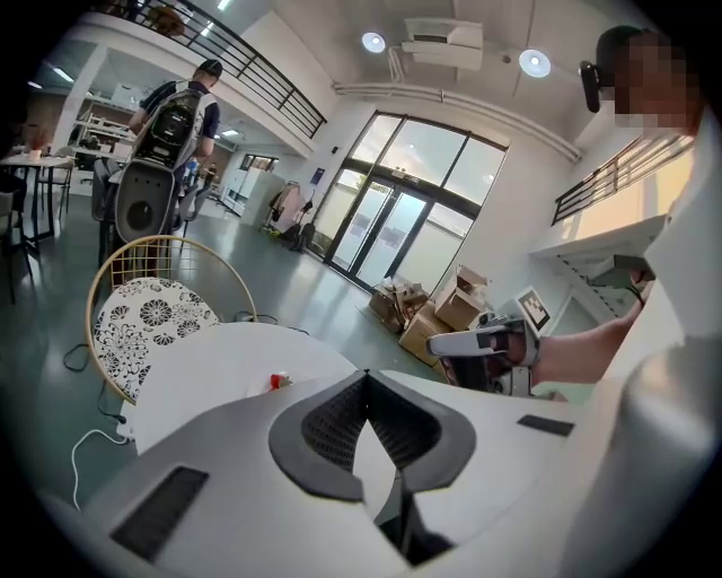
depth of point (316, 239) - 13.9 ft
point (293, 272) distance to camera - 9.5 ft
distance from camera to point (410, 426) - 0.2 ft
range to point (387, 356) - 6.7 ft
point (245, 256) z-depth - 7.9 ft
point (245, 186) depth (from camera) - 13.9 ft
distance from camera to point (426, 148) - 10.1 ft
